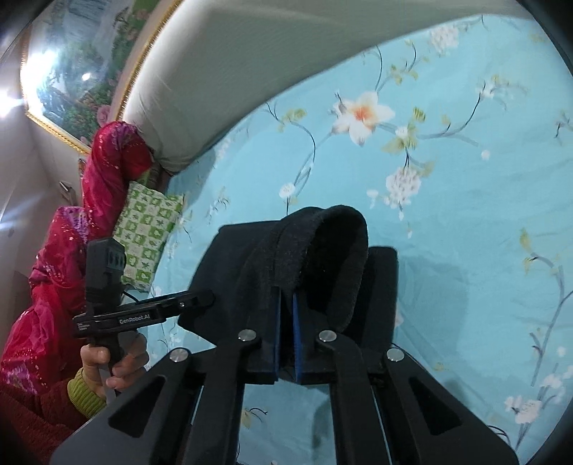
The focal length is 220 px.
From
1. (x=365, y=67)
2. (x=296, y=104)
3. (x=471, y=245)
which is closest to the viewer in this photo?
(x=471, y=245)

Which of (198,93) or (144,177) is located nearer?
(198,93)

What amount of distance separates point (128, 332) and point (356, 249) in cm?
22.2

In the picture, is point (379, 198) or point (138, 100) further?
point (138, 100)

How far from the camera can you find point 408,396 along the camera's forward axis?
1.73 inches

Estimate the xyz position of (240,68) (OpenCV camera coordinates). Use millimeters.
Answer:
(-98, -372, 377)

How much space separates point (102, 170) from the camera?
515mm

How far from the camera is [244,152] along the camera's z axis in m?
0.469

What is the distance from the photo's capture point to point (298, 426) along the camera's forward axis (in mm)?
170

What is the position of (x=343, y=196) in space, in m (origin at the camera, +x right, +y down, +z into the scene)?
(0.076, -0.052, 0.277)

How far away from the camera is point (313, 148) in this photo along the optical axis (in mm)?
344

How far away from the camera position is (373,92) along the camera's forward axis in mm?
286

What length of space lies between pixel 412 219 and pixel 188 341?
382 millimetres

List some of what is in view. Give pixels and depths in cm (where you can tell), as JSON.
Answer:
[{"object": "red-pink padded garment", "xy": [107, 179], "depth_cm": 53.7}, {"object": "pants", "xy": [322, 250]}, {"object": "green checked pillow", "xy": [147, 229], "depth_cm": 61.0}]

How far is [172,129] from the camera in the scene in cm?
56.6

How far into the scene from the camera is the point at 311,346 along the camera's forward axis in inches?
2.94

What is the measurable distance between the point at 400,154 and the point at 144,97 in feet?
2.187

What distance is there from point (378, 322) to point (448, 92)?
0.310m
